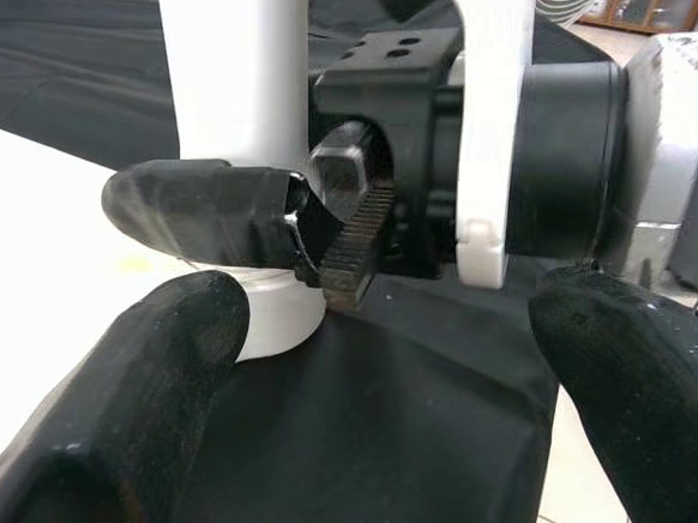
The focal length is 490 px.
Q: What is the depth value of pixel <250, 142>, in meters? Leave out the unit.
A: 0.121
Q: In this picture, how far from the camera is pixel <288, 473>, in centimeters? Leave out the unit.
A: 14.4
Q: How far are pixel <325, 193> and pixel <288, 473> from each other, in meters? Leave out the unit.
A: 0.089
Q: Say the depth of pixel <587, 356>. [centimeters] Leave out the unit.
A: 7.9
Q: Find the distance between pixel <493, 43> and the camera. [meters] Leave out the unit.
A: 0.085
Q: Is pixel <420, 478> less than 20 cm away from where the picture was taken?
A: yes
